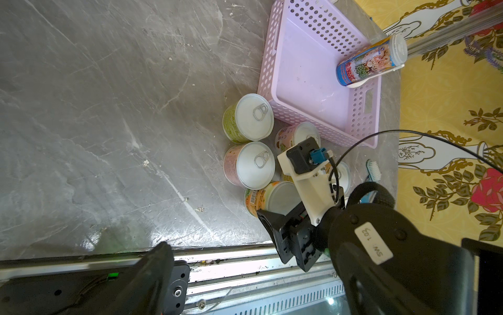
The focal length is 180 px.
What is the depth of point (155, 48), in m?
0.280
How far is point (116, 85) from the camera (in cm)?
25.3
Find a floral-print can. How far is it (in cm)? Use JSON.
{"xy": [385, 55], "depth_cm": 40.7}
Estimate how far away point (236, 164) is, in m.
0.278
